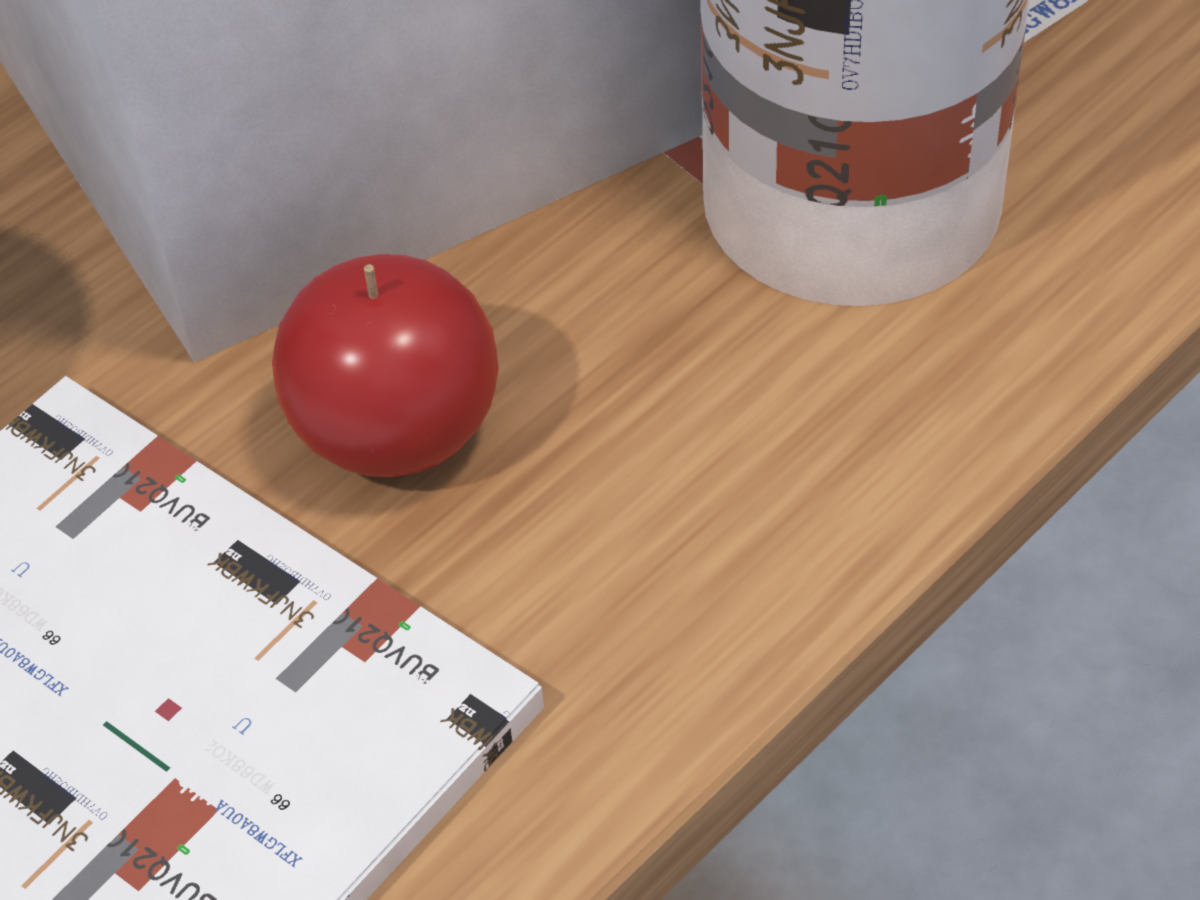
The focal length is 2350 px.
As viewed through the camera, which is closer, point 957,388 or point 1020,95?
point 957,388

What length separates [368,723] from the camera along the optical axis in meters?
0.58

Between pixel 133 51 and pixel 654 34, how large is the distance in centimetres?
16.2

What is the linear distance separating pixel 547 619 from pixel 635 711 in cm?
3.6

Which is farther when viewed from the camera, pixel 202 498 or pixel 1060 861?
pixel 1060 861

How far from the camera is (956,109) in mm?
617

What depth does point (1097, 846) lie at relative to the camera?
4.377 ft

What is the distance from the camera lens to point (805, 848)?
4.401 feet

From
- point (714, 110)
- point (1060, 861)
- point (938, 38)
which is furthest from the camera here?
point (1060, 861)

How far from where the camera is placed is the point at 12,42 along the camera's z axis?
0.71 m

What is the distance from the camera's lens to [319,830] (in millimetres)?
558

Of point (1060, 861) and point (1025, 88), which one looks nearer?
point (1025, 88)

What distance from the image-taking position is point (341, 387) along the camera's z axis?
598 millimetres

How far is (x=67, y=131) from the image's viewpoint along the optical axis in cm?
68.9

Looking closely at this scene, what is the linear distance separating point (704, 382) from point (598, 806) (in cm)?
13.7

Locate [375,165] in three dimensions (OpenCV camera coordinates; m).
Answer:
(-0.062, -0.079, 0.650)

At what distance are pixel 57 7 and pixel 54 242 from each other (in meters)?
0.10

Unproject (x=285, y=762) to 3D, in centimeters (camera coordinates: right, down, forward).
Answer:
(-7.6, 7.6, 57.0)

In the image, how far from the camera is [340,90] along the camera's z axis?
0.62 m

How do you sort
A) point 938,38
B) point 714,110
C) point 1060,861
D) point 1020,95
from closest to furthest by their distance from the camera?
point 938,38, point 714,110, point 1020,95, point 1060,861

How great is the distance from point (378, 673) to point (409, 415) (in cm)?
6.7

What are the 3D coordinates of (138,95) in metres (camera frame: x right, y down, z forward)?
(-0.116, -0.089, 0.589)

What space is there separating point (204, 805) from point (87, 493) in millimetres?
104
